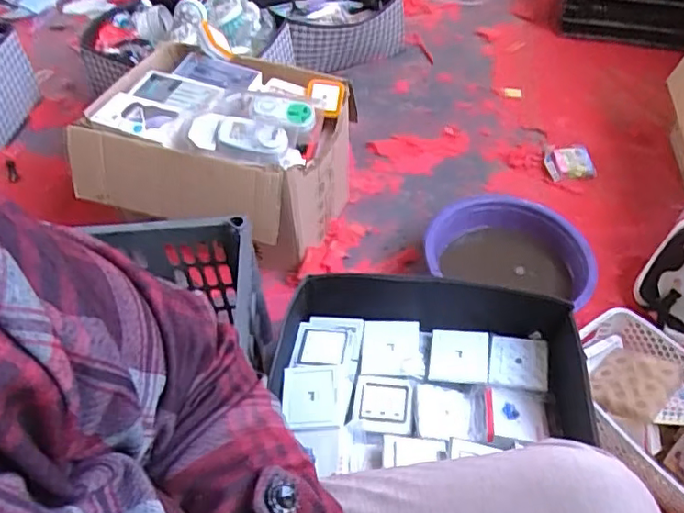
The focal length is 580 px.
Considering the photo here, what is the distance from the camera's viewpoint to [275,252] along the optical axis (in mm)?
1089

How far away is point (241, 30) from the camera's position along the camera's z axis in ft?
4.69

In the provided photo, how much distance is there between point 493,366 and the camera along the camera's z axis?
849 millimetres

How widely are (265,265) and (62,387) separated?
36.29 inches

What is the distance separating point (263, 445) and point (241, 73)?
0.91 meters

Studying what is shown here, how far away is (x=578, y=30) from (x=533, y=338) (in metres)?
1.21

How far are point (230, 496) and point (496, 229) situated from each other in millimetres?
898

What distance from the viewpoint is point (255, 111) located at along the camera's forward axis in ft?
3.22

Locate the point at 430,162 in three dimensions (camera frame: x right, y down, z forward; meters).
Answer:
(0.211, -0.221, 1.358)

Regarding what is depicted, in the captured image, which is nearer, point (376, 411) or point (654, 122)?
point (376, 411)

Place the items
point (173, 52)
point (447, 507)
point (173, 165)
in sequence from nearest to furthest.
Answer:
point (447, 507) → point (173, 165) → point (173, 52)

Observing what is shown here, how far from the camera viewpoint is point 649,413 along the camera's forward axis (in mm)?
799

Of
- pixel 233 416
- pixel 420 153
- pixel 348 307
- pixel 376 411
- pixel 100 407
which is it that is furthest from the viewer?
pixel 420 153

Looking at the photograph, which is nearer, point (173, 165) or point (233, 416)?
point (233, 416)

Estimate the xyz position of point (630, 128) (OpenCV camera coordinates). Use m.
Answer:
(0.737, -0.326, 1.420)

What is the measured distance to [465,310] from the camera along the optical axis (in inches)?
32.86

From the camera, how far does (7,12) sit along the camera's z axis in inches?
82.05

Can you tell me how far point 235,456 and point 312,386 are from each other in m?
0.53

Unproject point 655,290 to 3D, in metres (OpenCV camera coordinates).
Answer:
(0.587, 0.064, 1.036)

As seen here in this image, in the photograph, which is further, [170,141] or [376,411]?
[170,141]

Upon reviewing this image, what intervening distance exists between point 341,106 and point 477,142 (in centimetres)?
47.3

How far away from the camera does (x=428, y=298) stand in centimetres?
83.5

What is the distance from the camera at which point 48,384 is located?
0.19 m
